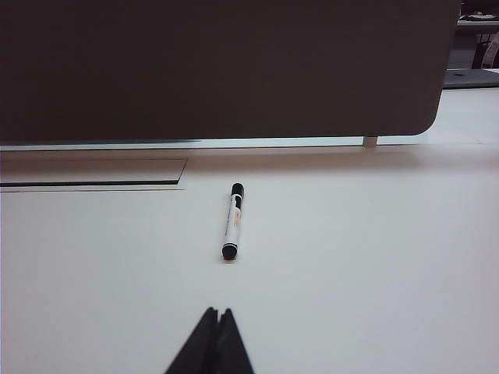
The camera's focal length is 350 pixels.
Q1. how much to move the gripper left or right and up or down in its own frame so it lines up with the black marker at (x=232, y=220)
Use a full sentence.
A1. The sideways and vertical offset from the gripper's axis to the black marker at (x=232, y=220) is 0.021m to the left and 0.166m down.

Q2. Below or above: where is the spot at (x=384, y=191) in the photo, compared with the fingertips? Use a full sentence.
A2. The spot at (x=384, y=191) appears above the fingertips in the photo.

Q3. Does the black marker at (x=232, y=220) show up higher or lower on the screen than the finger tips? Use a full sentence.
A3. The black marker at (x=232, y=220) is higher in the camera image.

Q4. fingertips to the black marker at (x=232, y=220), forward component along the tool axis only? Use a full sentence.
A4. Counting only the direction the gripper points, the black marker at (x=232, y=220) is ahead of the jaw tips by 0.264m.

